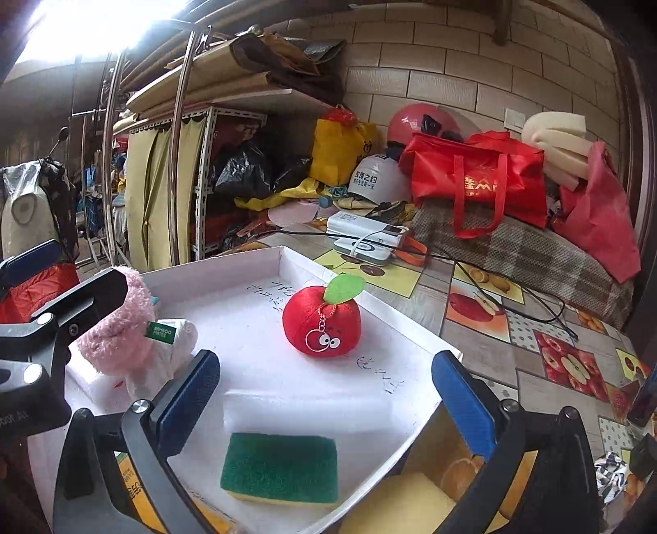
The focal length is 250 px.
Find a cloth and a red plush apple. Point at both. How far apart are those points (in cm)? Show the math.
Cloth: at (537, 258), depth ≈ 45.9 cm
Red plush apple: at (320, 318), depth ≈ 19.0 cm
Gap across the image ≈ 52.8 cm
Depth gap = 45.9 - 19.0 = 26.9 cm
Total distance = sqrt(gap across the image^2 + depth gap^2) = sqrt(52.8^2 + 26.9^2) = 59.3 cm
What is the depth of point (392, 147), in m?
0.692
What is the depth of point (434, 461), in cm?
13.1
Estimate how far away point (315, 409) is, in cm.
16.3
